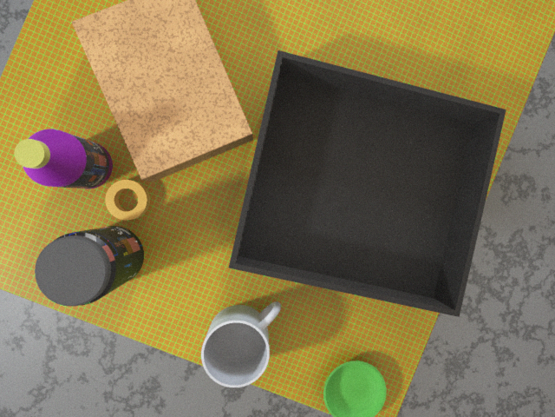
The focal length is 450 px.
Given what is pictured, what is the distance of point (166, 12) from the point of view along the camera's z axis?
0.578 metres

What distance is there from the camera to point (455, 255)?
0.618 meters

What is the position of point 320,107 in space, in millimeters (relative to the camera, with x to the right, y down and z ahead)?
(63, -147, 648)

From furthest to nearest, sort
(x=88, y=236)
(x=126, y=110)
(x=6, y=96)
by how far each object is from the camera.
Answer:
(x=6, y=96)
(x=126, y=110)
(x=88, y=236)

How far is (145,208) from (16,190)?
18.1cm

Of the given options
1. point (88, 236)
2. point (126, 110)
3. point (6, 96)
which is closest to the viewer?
point (88, 236)

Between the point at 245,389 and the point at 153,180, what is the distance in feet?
2.990

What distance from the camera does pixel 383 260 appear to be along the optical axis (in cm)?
65.5

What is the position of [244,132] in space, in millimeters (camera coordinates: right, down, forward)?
(-42, -99, 584)

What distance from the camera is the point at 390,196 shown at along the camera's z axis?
65.4 cm

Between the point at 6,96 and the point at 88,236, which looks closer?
the point at 88,236

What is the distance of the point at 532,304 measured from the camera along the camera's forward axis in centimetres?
136.0

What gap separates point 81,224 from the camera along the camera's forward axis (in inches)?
25.21

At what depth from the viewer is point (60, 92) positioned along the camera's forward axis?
636 mm

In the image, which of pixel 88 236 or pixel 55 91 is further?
pixel 55 91

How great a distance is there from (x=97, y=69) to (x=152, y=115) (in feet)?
0.288

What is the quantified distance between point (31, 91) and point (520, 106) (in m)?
0.711

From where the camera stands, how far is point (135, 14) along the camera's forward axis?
0.576 meters

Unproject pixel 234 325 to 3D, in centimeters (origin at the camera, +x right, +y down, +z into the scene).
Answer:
(-6.1, 16.9, 64.7)

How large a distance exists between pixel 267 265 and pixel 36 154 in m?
0.307

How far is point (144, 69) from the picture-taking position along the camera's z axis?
578mm

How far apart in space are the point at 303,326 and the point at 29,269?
0.394 m
